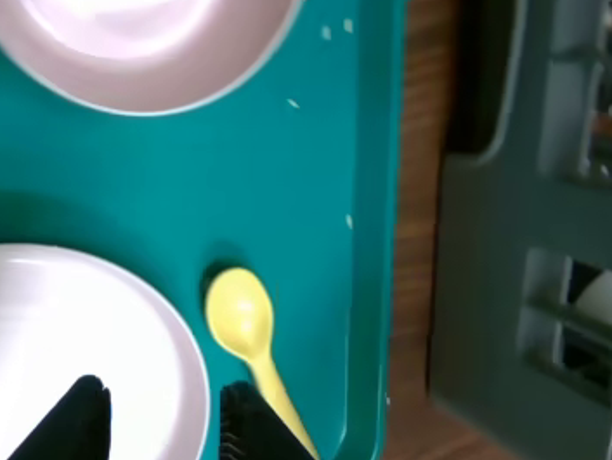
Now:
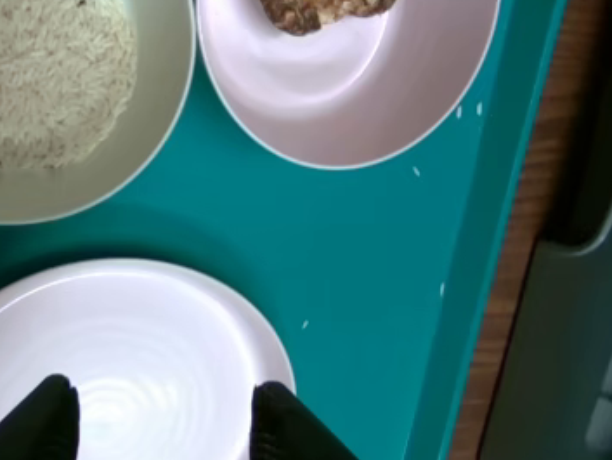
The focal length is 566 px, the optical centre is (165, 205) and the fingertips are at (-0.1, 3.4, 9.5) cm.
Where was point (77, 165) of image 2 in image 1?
out of view
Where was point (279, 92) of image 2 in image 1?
[119, 44]
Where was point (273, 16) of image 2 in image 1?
out of view
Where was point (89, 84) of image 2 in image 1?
out of view
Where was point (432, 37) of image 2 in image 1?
out of view
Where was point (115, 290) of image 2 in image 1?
out of view
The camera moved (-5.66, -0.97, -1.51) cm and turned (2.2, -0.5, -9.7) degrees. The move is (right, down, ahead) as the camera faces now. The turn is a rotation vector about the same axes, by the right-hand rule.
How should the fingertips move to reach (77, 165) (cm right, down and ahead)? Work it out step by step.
In image 1: out of view, so can't triangulate
Depth by eye ≈ 21.5 cm
Right of the camera = (x − centre x) × depth ÷ focal length = (77 − 165) × 21.5 ÷ 566 = -3.3 cm
Down from the camera = (y − centre y) × depth ÷ focal length = (165 − 205) × 21.5 ÷ 566 = -1.5 cm
From the fingertips = (right, down, depth) − fingertips = (-3.3, -1.5, 21.5) − (-0.1, 3.4, 9.5) = (-3.2, -4.9, 12.0) cm
Is that point where the fingertips would close? no
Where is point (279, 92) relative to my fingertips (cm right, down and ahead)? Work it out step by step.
In image 1: (119, 44)
Lens distortion: small
Without the rotation = (119, 44) rotated by (-2.2, 0.5, 9.7) degrees = (150, 62)
Disparity in x = 150 − 279 = -129 px
Pixels from centre = 150 − 165 = -15 px
Depth = (focal length × move right − pixels from centre × move ahead) ÷ disparity = (566 × (-5.66) − (-15) × (-1.51)) ÷ (-129) = (-3203.56 − 22.65) ÷ (-129) = -3226.21 ÷ (-129) = 25.0 cm
Right of the camera = (x − centre x) × depth ÷ focal length = (279 − 165) × 25.0 ÷ 566 = 5.0 cm
Down from the camera = (y − centre y) × depth ÷ focal length = (92 − 205) × 25.0 ÷ 566 = -5.0 cm
From the fingertips = (right, down, depth) − fingertips = (5.0, -5.0, 25.0) − (-0.1, 3.4, 9.5) = (5.1, -8.4, 15.5) cm
Is that point where the fingertips would close? no
